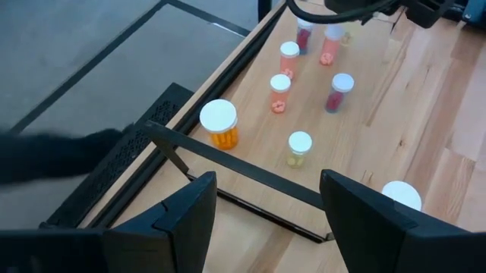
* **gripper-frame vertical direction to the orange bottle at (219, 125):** down
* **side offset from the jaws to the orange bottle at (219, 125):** left: 4.3 centimetres
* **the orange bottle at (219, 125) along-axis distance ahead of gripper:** 18.7 centimetres
